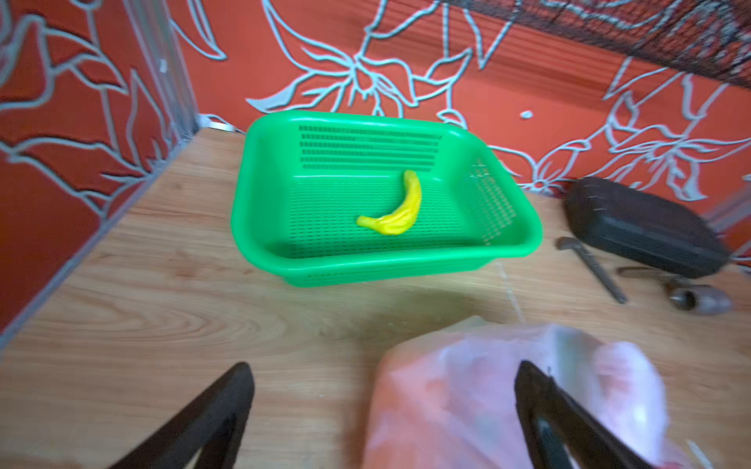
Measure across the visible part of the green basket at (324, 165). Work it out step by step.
Actual size ≈ 37.4 cm
Opposite edges: (235, 195), (535, 212)
Size in pixels = sqrt((535 - 235)^2 + (212 - 195)^2) = 300 px
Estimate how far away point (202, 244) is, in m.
0.342
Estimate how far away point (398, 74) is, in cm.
44.9
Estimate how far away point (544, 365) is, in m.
0.199
